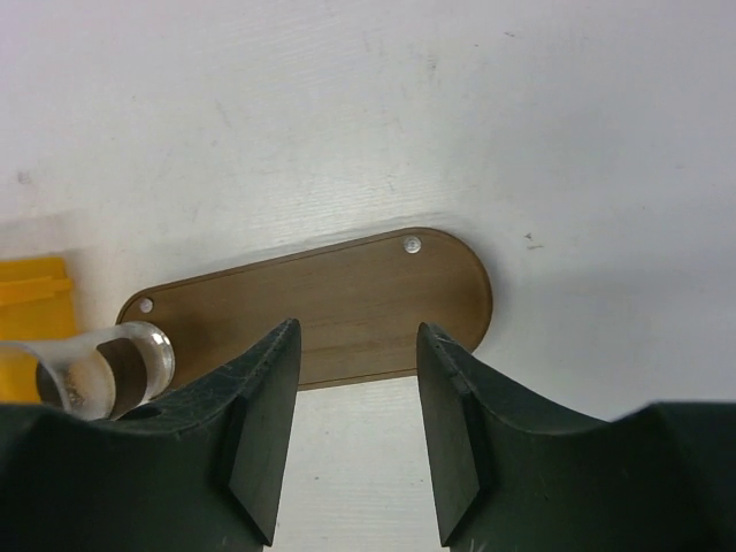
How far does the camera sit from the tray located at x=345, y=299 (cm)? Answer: about 32.0 centimeters
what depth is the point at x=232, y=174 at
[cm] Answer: about 36.1 centimeters
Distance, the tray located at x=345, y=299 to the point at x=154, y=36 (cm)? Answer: about 26.9 centimeters
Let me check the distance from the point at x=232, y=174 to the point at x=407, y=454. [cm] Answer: about 26.0 centimeters
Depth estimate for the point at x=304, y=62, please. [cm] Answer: about 33.6 centimeters
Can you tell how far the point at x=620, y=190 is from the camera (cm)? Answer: about 29.2 centimeters
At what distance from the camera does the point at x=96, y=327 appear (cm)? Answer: about 41.2 centimeters
